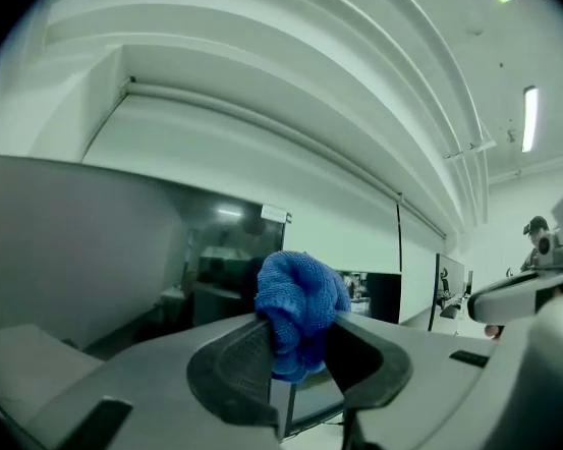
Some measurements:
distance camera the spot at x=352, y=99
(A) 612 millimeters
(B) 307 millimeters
(A) 612 millimeters
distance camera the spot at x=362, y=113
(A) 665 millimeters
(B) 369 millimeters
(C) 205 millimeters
(A) 665 millimeters
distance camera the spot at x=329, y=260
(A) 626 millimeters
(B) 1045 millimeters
(A) 626 millimeters
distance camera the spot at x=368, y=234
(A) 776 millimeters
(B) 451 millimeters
(A) 776 millimeters
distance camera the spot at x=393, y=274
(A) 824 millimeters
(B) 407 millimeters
(A) 824 millimeters
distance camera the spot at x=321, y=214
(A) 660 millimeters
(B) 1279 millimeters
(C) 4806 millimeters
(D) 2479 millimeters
(A) 660 millimeters
